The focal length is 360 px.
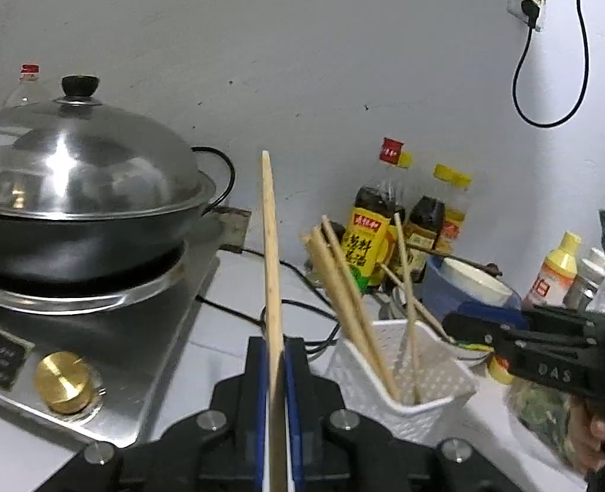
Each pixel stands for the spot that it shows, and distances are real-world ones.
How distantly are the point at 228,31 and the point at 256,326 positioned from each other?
464mm

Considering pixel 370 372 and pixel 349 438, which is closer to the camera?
pixel 349 438

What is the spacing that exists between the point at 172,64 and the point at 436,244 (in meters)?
0.545

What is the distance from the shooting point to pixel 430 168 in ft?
2.051

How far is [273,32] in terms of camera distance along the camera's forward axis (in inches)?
20.49

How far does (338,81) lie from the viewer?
56.0 centimetres

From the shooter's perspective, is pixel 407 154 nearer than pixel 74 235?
No

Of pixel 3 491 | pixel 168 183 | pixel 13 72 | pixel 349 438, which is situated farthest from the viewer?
pixel 13 72

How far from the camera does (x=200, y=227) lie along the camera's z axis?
49.6 cm

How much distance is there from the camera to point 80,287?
267 millimetres

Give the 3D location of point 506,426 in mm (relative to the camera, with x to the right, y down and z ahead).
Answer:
(272, 230, 376)

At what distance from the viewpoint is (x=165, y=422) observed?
281 mm

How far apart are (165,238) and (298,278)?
33.1cm

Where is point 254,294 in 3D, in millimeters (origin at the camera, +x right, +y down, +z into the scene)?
(-70, 72, 530)

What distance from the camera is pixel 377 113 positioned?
584mm

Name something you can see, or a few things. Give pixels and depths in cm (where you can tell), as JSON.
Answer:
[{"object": "single chopstick", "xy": [274, 277], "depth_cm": 15.0}, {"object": "holder", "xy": [403, 378]}]

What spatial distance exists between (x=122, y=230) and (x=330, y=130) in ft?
1.405

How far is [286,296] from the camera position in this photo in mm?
552
